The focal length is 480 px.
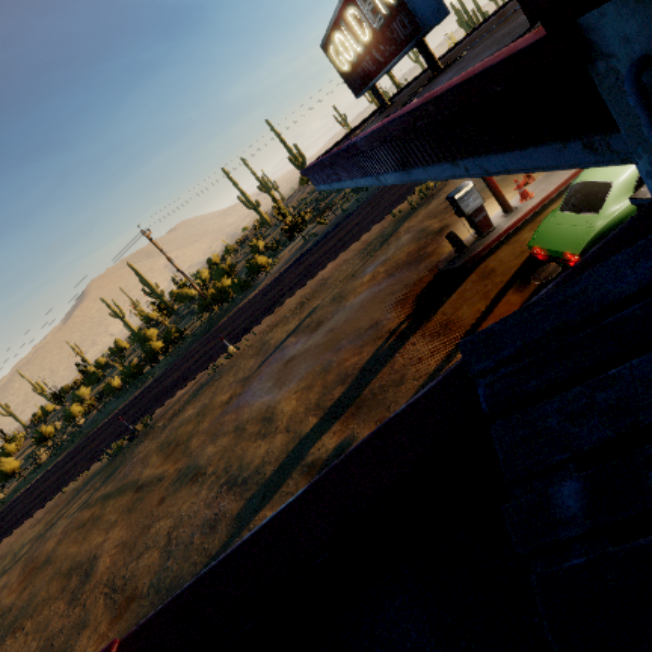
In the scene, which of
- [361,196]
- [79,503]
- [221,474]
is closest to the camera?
[221,474]

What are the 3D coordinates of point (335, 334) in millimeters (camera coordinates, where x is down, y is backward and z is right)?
(240, -16244, 366)

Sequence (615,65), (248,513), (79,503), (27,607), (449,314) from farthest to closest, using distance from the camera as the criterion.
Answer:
(79,503)
(27,607)
(449,314)
(248,513)
(615,65)

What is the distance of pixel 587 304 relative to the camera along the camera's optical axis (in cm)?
116

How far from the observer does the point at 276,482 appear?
37.0ft

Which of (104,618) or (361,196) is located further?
(361,196)

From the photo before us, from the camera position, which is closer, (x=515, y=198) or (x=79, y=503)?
(x=515, y=198)

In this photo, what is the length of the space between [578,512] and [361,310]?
15536 mm

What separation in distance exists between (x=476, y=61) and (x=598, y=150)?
315 centimetres

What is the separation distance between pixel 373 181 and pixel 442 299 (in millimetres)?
5778

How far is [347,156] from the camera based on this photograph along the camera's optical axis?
771 centimetres

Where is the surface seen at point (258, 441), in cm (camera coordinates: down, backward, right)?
(320, -1379, -185)

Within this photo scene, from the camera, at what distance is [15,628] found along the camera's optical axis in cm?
1567

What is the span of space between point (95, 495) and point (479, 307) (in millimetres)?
18130

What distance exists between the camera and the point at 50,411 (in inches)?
2918

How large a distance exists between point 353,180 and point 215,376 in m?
15.5

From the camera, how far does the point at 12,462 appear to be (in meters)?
43.9

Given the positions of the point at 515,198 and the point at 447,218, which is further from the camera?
the point at 447,218

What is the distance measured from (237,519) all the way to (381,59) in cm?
1031

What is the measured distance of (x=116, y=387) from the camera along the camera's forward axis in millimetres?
39767

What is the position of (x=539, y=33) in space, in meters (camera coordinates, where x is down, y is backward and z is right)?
(-1.52, -2.40, 1.11)

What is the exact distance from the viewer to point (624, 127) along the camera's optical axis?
89.7 inches

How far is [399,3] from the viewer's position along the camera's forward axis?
733cm
